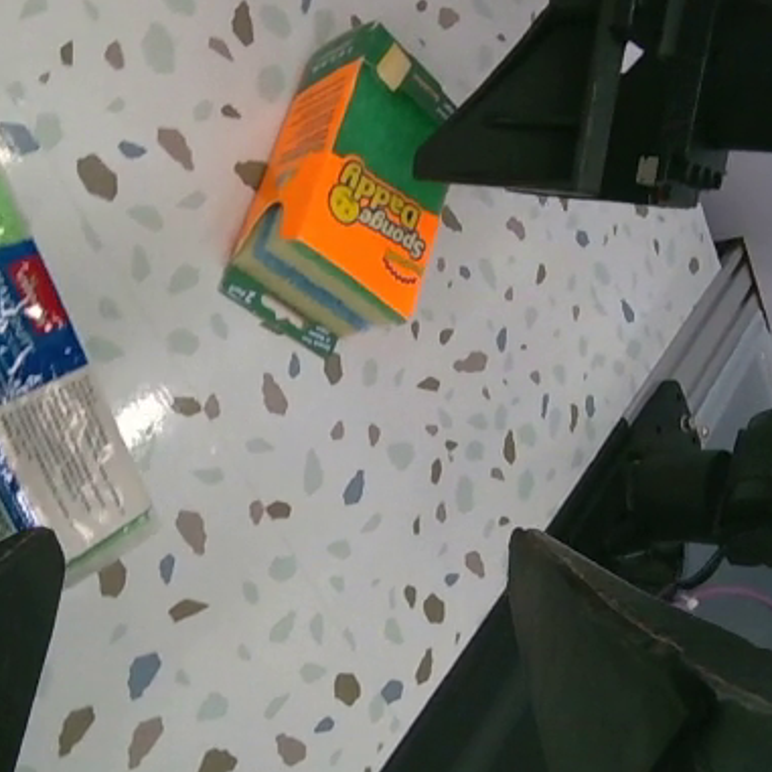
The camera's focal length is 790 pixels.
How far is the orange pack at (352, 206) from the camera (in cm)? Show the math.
Actual size ≈ 13.7 cm
Opposite edges: (300, 340), (411, 59)
Apparent size = √((411 − 300)² + (340 − 59)²) = 302 px
Distance from the camera = focal length × actual size ÷ apparent size = 790 × 13.7 ÷ 302 = 35.8 cm
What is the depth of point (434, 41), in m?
0.446
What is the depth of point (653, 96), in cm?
28.0
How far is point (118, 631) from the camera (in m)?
0.307
